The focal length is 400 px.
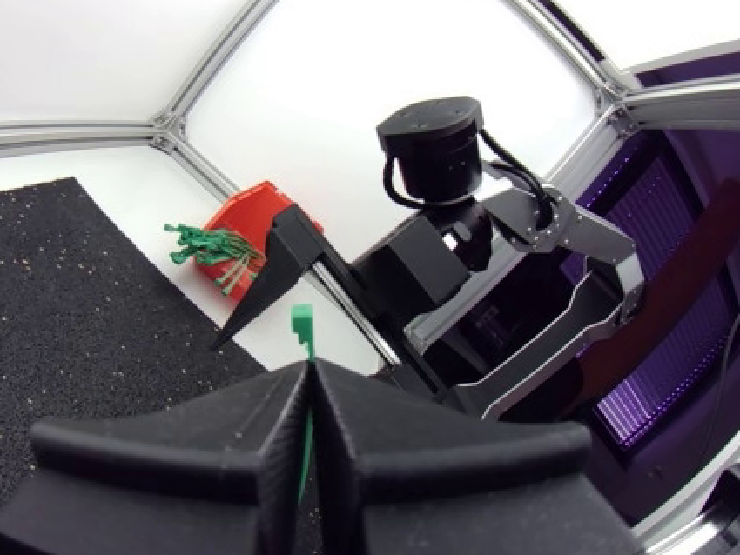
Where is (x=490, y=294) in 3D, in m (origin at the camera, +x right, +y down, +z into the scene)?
(0.671, 0.099, 2.130)

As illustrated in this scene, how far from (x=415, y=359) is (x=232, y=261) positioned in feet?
1.15

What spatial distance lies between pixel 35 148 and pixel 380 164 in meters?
0.64

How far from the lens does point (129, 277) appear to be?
409mm

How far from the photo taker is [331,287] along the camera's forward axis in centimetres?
84.1

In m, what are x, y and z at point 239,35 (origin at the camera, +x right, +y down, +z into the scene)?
(-0.259, -0.513, 0.687)

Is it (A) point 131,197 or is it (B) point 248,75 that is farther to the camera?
(B) point 248,75

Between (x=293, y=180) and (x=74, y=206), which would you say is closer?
(x=74, y=206)

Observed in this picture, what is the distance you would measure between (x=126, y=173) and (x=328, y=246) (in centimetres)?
53.7

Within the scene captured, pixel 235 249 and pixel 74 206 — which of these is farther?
pixel 235 249

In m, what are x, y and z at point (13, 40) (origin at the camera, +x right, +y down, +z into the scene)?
(-0.424, -0.294, 0.265)

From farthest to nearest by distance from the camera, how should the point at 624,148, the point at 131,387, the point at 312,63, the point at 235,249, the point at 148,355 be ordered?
1. the point at 624,148
2. the point at 312,63
3. the point at 235,249
4. the point at 148,355
5. the point at 131,387

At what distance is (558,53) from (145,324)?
0.91 m

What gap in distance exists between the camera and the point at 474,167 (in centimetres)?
23.6

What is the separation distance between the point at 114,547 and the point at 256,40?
89.3cm

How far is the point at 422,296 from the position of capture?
0.20m

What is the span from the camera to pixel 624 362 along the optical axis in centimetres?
205.7

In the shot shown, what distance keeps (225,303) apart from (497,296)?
1843mm

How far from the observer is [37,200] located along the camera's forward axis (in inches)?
13.74

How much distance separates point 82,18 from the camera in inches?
13.68

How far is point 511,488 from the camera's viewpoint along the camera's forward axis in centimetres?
4.0

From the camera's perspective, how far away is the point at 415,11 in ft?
2.23

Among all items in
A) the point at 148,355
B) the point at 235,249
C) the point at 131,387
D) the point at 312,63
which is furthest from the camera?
the point at 312,63
